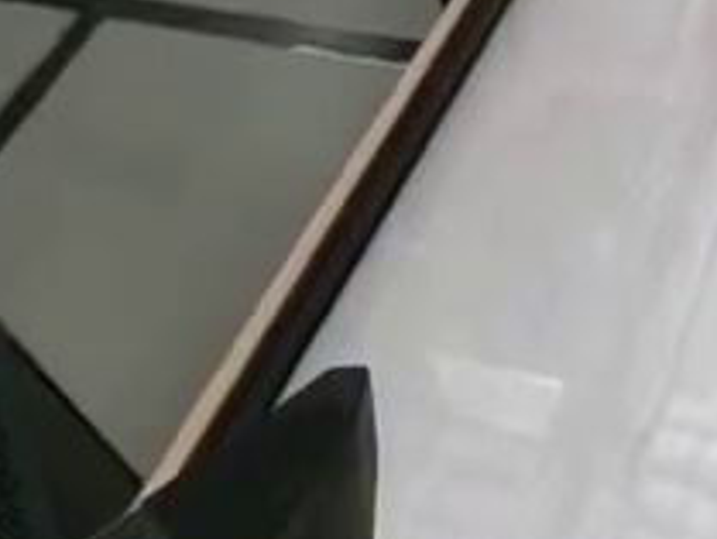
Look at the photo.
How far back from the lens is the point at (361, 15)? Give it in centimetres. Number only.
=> 212.8
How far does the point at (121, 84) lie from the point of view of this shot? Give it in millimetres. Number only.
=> 2177
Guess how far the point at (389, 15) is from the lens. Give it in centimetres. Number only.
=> 210.8
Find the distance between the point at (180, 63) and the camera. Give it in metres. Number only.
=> 2.173
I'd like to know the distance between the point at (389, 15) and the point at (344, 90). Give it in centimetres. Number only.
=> 20.8
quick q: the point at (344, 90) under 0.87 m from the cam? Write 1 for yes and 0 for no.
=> 0
